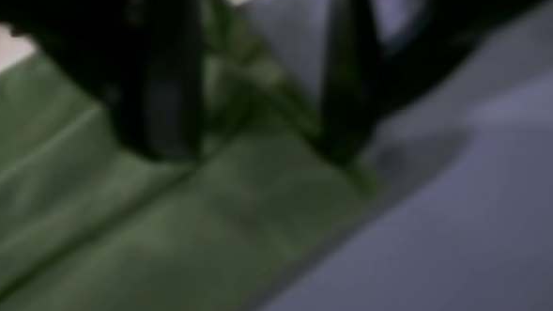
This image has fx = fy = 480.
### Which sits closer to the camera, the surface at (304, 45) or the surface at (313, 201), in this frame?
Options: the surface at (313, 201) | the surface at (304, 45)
the surface at (313, 201)

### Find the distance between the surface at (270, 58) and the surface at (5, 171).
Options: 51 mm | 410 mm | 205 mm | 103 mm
103 mm

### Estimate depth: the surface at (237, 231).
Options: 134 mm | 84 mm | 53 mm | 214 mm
134 mm

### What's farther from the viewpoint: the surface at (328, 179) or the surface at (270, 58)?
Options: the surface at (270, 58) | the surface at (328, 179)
the surface at (270, 58)

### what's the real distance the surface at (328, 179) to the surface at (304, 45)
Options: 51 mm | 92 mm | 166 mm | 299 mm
51 mm

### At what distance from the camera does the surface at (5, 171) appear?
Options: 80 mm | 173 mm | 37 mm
173 mm

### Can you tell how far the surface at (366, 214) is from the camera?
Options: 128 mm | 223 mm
128 mm

